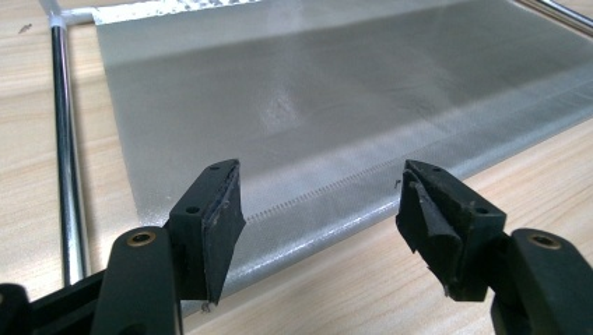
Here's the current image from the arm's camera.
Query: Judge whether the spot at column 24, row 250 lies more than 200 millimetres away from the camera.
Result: No
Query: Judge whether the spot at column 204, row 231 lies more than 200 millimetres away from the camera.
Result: No
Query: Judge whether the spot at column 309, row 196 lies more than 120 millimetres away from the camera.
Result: Yes
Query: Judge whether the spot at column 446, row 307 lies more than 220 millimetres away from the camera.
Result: No
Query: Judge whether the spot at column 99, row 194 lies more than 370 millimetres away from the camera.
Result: No
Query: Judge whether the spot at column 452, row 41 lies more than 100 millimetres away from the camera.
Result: Yes
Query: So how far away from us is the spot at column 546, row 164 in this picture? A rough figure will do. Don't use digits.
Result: One hundred ninety-five millimetres
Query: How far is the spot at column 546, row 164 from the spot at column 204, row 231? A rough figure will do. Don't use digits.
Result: Two hundred twenty-two millimetres
